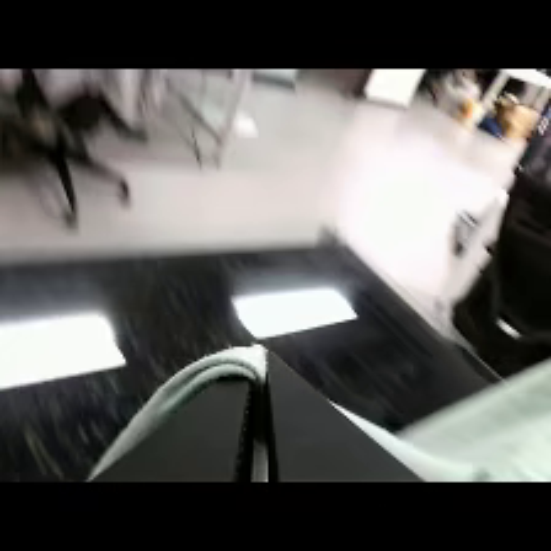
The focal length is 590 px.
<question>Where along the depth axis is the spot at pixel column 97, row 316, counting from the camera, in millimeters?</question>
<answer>965 mm.</answer>
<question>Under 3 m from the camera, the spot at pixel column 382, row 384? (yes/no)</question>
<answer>Yes.</answer>
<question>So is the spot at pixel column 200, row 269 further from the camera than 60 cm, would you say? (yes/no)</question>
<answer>Yes.</answer>
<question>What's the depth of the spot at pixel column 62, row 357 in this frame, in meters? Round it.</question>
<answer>0.87 m.</answer>
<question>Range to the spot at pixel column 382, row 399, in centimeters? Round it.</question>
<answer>104 cm.</answer>
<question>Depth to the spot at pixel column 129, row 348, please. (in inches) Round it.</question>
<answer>37 in.</answer>
